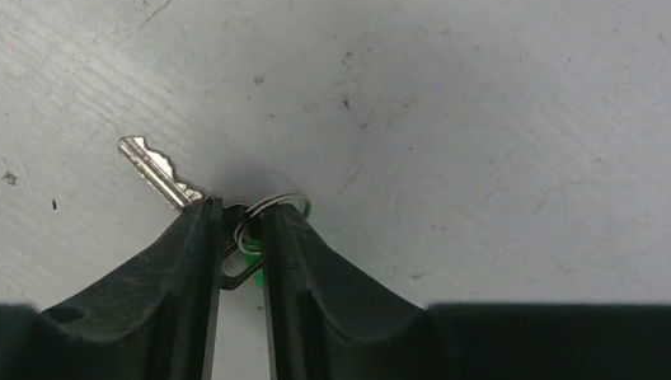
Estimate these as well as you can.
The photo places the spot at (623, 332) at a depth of 0.04 meters.
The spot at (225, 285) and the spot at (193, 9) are 0.08 meters apart.
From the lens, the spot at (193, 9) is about 0.13 meters away.
